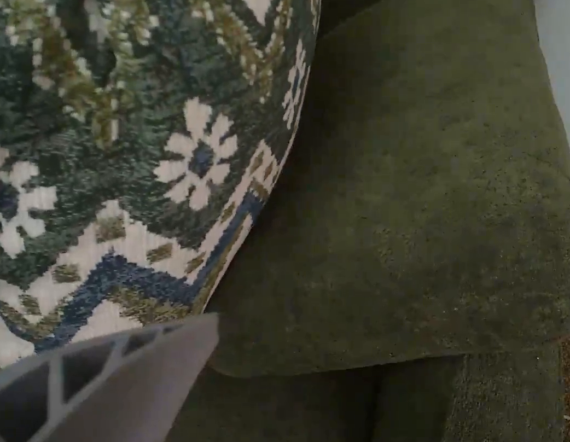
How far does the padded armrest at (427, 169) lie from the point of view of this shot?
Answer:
Estimated at 320 millimeters.
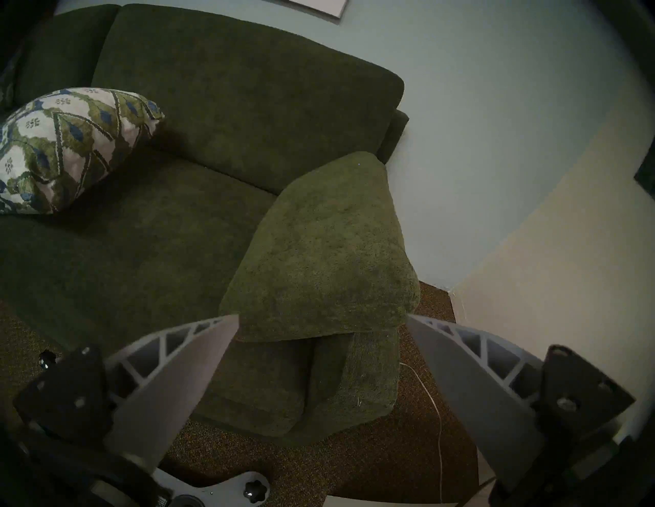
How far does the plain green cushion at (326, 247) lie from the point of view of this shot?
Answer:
Estimated at 340 millimeters.
